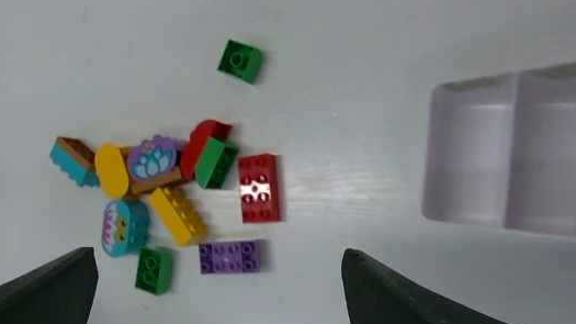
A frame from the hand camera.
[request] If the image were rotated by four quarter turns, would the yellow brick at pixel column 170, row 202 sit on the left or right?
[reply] Left.
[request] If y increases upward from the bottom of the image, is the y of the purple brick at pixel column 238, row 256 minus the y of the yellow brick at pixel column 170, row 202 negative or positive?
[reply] Negative.
